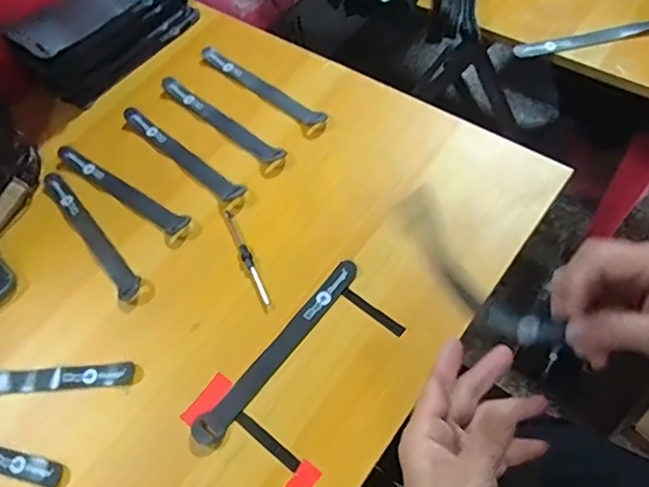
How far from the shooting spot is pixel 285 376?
0.472m

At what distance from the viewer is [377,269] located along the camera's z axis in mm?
509

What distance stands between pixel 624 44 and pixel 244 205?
48.2 centimetres

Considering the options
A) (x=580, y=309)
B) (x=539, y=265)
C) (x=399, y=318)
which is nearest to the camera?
(x=580, y=309)

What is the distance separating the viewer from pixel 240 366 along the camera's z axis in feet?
1.579

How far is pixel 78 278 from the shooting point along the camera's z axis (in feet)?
1.792

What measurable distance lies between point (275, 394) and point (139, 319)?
0.492 ft

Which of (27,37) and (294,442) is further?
(27,37)

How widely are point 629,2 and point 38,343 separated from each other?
81.6cm

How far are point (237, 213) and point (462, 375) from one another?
0.926 ft

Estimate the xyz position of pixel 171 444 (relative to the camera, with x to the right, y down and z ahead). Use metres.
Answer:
(-0.125, 0.165, 0.455)

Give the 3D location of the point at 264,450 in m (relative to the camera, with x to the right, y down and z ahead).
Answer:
(-0.048, 0.166, 0.445)

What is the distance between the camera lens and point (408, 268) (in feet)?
1.651

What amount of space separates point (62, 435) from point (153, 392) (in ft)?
0.270

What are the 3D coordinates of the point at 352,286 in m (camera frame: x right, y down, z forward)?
(0.026, 0.039, 0.505)

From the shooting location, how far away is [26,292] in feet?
1.795

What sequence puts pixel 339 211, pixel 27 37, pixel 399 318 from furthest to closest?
pixel 27 37, pixel 339 211, pixel 399 318

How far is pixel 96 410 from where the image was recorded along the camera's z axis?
0.477 meters

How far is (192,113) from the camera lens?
2.111ft

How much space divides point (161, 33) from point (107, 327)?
39.0cm

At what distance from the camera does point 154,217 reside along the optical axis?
0.572 meters

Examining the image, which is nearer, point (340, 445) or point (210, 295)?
point (340, 445)

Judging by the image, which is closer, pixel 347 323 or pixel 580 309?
pixel 580 309
